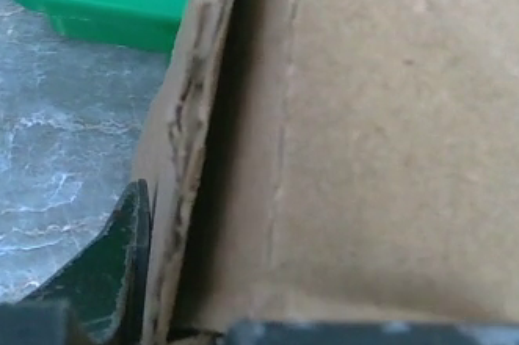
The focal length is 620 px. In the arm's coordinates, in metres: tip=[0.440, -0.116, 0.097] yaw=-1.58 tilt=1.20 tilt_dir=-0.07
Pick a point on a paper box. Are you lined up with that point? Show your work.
Paper box: at (405, 126)
Where the gripper would land if lowered vertically: (163, 201)
Error right in the picture: about 0.016 m
Error up in the picture: about -0.008 m (as if seen from straight overhead; perspective puts the point's pixel above the landing spot)
Picture right, in the arm's axes = (cos(yaw), sin(yaw)) = (cos(-1.58), sin(-1.58)) = (-0.009, -1.000)
Picture up, in the arm's axes = (-sin(yaw), cos(yaw)) = (1.000, -0.009)
Move = error right * picture right + error up * picture up = 0.016 * (-0.009, -1.000) + (-0.008) * (1.000, -0.009) = (-0.008, -0.016) m
Target = tip + move = (0.440, -0.116) + (-0.008, -0.016) = (0.432, -0.132) m
Length of the move = sqrt((-0.008)^2 + (-0.016)^2) = 0.018 m
Lined up (within 0.02 m)? 0.018 < 0.02, so yes
